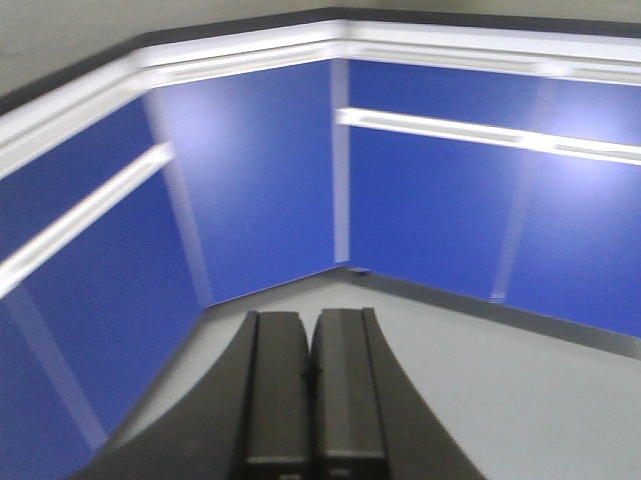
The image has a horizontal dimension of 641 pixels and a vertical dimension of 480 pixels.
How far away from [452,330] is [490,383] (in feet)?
0.539

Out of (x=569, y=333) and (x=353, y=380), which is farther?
(x=569, y=333)

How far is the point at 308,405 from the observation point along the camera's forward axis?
8.7 centimetres

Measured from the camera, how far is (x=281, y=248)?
1233 millimetres

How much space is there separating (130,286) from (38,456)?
1.015 feet

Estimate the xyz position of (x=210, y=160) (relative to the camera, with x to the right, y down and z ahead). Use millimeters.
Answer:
(-201, -121, 1008)

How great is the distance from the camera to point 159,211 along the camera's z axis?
0.993m

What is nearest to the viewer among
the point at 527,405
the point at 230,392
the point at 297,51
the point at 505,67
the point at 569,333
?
the point at 230,392

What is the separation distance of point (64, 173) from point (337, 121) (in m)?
0.545

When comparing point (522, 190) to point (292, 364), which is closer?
point (292, 364)

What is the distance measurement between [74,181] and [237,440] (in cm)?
79.2

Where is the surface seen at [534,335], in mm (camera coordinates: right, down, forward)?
(553, 286, 1236)

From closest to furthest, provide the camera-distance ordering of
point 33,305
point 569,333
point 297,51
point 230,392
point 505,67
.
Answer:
point 230,392 < point 33,305 < point 505,67 < point 297,51 < point 569,333

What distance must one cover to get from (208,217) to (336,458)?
1040mm

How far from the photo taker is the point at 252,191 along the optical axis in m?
1.095

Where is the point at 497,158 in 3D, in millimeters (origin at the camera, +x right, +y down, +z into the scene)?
(370, -122, 985)

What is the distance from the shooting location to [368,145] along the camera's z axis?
1.069 metres

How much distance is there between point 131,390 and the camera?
1.020 metres

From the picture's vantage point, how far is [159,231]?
3.300 feet

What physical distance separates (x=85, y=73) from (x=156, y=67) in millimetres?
128

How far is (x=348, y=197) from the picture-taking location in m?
1.165

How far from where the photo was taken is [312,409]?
0.086 metres
